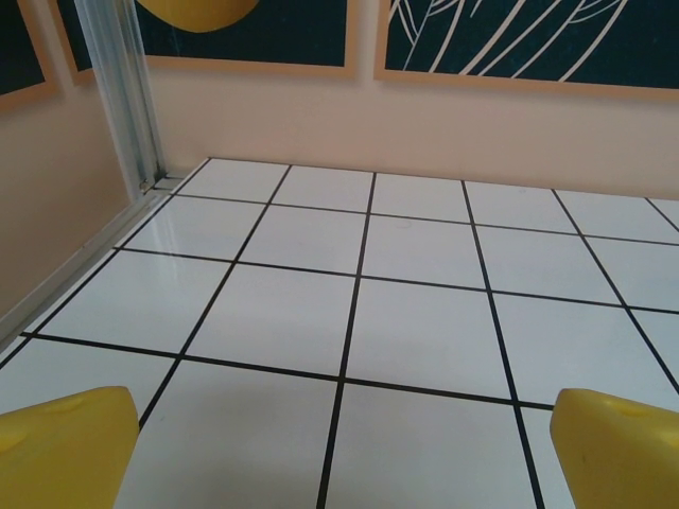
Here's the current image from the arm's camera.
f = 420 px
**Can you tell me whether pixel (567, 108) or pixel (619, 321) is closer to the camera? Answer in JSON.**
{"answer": "pixel (619, 321)"}

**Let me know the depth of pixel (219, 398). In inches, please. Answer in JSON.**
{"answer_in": 9}

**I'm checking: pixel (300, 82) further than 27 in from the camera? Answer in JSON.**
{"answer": false}

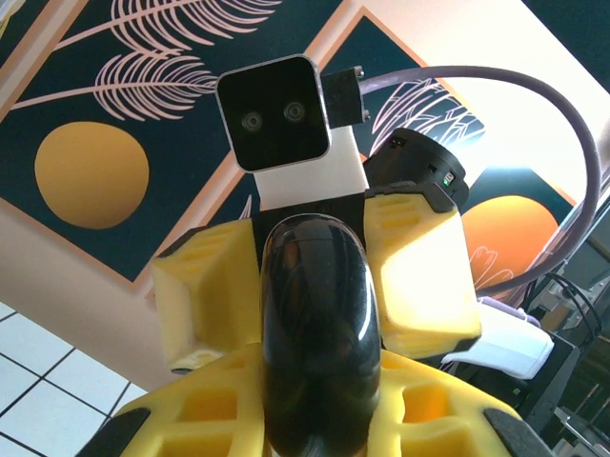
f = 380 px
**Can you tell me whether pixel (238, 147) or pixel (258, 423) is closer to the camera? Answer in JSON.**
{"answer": "pixel (258, 423)"}

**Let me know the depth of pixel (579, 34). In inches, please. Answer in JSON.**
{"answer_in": 28}

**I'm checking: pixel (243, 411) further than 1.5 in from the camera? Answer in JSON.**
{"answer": true}

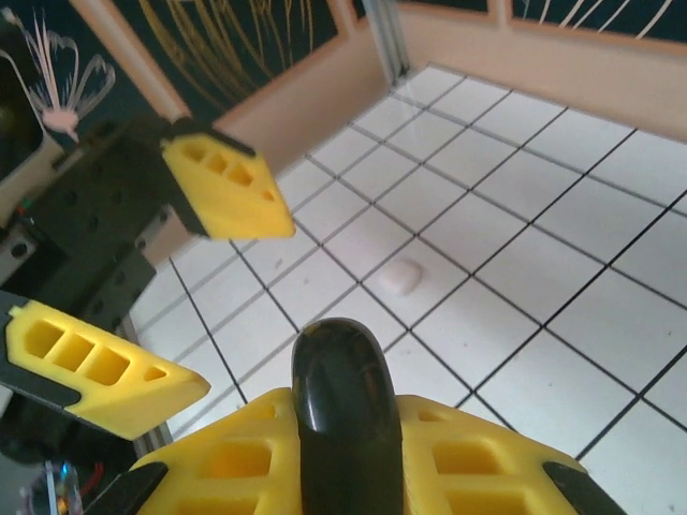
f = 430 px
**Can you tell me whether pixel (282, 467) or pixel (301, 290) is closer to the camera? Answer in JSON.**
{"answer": "pixel (282, 467)"}

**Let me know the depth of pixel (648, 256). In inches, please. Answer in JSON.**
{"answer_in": 17}

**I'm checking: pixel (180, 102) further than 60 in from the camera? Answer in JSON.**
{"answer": false}

